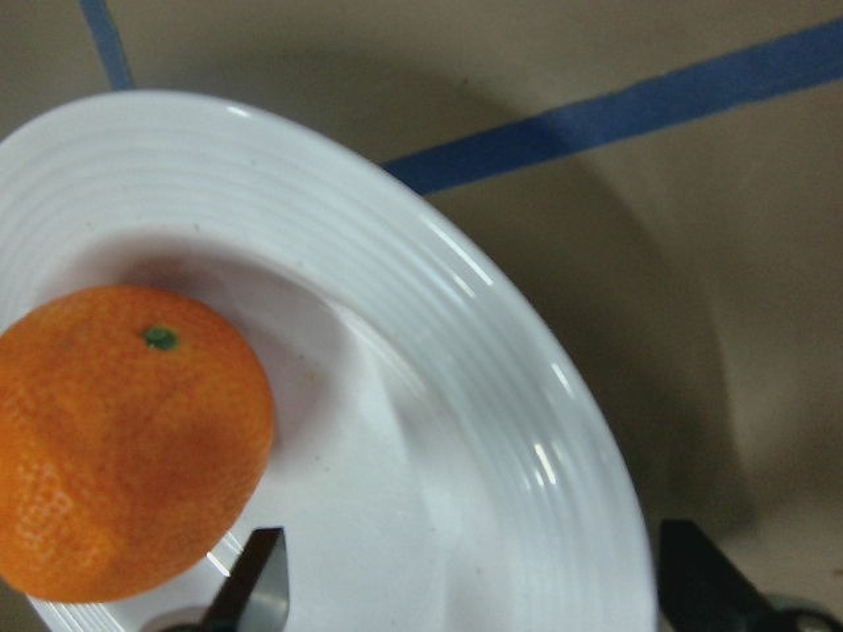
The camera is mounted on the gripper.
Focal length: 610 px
1. What's the spacing between the jaw tips and the orange? [mm] Format: JSON
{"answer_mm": 87}
2. how far left right up down to get on the round plate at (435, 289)
[mm] Format: JSON Positive means right and up.
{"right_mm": -10, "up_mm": 67}
